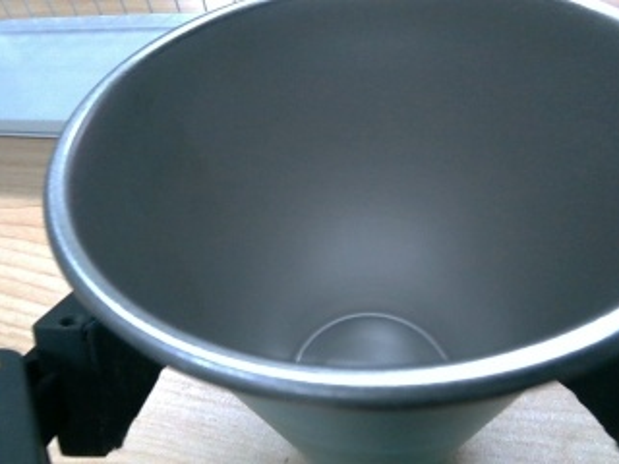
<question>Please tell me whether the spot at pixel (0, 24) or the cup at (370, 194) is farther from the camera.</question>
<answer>Probably the spot at pixel (0, 24).</answer>
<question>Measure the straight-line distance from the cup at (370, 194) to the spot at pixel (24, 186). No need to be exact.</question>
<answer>Somewhere around 222 mm.</answer>
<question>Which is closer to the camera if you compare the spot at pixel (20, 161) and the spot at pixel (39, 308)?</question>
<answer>The nearer one is the spot at pixel (39, 308).</answer>
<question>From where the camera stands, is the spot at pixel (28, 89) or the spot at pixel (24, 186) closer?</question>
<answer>The closer one is the spot at pixel (24, 186).</answer>
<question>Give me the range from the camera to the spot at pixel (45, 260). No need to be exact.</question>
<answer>It's roughly 202 mm from the lens.</answer>
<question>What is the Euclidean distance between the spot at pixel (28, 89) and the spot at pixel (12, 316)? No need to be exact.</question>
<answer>Best guess: 191 mm.</answer>
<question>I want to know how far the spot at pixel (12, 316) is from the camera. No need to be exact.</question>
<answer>The camera is 183 mm from the spot at pixel (12, 316).</answer>
